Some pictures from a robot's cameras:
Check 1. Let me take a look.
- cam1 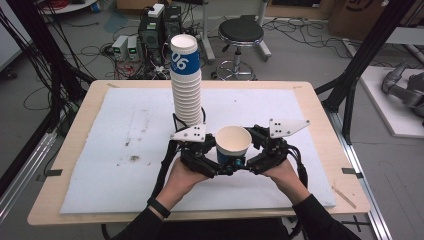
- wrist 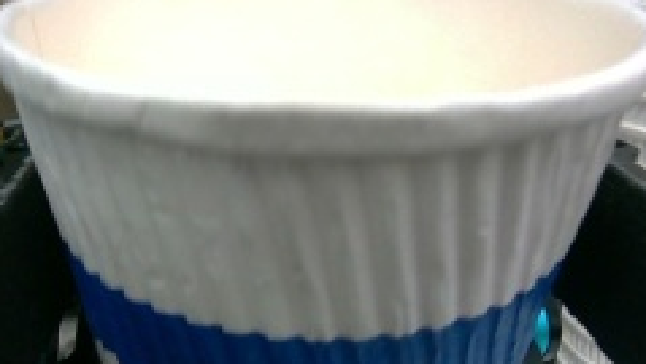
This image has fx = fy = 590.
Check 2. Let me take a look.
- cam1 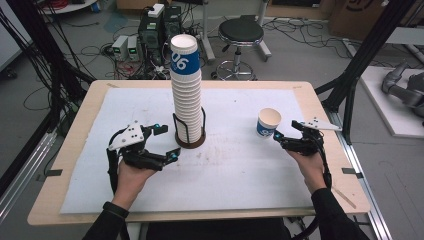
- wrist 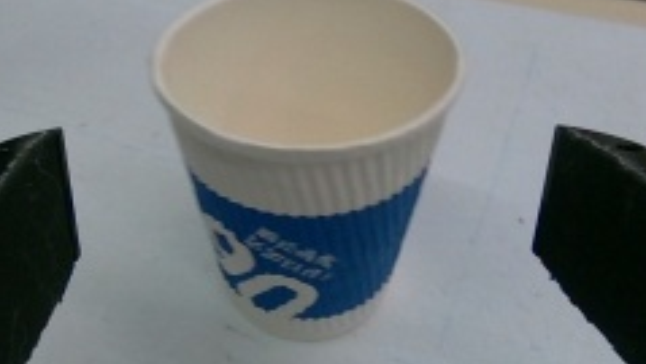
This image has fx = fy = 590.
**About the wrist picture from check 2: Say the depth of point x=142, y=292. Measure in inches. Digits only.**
8

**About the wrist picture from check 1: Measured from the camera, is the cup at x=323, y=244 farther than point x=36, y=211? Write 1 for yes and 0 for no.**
0

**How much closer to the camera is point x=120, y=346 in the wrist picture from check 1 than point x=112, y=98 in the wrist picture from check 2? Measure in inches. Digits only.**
9

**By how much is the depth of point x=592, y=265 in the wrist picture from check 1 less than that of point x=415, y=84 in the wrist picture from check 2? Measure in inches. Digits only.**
3

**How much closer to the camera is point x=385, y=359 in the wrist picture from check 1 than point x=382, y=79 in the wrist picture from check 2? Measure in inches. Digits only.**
4

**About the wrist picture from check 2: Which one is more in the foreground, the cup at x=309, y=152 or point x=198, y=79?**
cup at x=309, y=152

